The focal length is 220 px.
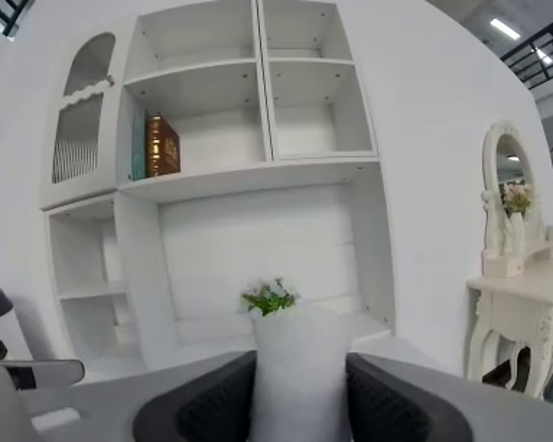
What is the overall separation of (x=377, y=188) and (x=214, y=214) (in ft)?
1.745

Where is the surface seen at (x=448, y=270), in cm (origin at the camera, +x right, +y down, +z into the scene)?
(78.5, 21.3, 80.6)

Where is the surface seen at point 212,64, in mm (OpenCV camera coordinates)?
(-183, -437, 551)

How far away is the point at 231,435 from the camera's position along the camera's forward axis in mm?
72

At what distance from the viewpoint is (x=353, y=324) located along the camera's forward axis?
24.60 inches

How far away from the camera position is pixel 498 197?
809 mm

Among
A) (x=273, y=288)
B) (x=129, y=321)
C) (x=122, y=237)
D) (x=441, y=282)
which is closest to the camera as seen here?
(x=122, y=237)

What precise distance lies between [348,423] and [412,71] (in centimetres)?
131.6

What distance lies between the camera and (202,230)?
74.9cm

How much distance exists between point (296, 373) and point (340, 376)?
0.022 m

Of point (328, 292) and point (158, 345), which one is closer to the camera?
point (158, 345)

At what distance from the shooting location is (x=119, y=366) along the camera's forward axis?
1.702 ft

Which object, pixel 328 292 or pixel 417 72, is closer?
pixel 328 292

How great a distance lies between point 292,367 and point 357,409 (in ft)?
0.126

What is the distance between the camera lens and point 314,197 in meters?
0.780

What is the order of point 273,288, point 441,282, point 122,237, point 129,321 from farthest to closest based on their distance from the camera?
point 441,282 → point 129,321 → point 273,288 → point 122,237

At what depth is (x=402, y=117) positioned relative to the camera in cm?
83.8

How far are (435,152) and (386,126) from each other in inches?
10.79

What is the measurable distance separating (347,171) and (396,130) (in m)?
0.428

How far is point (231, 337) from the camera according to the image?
0.700m

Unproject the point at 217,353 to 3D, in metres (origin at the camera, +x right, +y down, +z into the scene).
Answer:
(-0.192, 0.400, 0.598)

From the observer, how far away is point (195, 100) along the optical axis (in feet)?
2.251

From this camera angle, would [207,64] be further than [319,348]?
Yes
